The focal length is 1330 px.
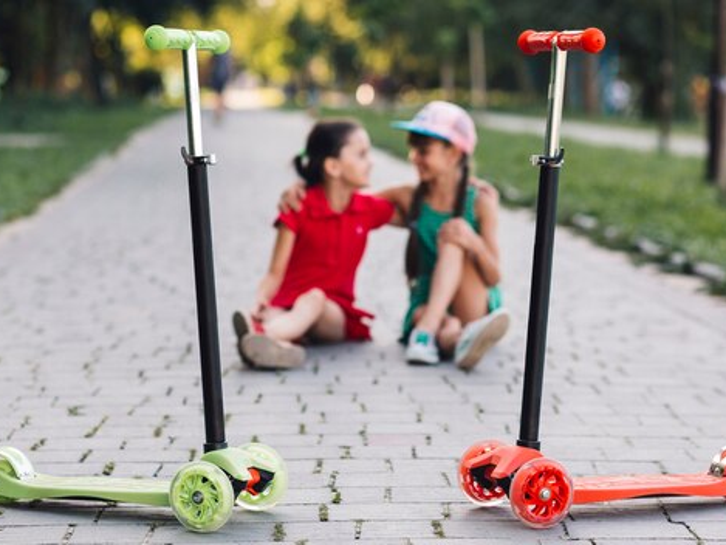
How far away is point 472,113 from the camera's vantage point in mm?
38936

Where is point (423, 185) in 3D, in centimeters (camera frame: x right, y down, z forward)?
(29, -42, 636)

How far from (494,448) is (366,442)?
37.2 inches

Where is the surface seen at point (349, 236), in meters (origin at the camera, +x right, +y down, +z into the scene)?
(-0.07, -0.17, 6.38)

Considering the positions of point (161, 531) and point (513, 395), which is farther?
point (513, 395)

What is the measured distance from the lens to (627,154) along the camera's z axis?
837 inches

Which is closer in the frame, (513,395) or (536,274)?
(536,274)

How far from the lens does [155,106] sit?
176 feet

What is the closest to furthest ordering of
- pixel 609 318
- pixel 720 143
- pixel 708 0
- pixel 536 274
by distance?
pixel 536 274 < pixel 609 318 < pixel 720 143 < pixel 708 0

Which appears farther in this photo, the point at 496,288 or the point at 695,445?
the point at 496,288

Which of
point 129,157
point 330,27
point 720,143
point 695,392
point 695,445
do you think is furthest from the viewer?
point 330,27

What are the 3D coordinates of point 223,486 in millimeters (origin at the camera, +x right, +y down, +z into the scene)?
(-389, 598, 3713)

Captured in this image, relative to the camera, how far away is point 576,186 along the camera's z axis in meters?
14.9

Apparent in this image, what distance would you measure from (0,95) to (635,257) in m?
32.9

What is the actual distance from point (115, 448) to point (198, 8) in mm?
36019

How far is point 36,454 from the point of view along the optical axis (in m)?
4.68

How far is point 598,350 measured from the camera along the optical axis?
6683 mm

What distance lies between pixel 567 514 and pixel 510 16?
117 feet

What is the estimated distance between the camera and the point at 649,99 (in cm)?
3915

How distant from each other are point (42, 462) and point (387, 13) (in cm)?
2966

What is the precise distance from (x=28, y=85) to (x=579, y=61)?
1900 centimetres

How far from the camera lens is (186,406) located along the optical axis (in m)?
5.44

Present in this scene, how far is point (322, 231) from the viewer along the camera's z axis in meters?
6.38
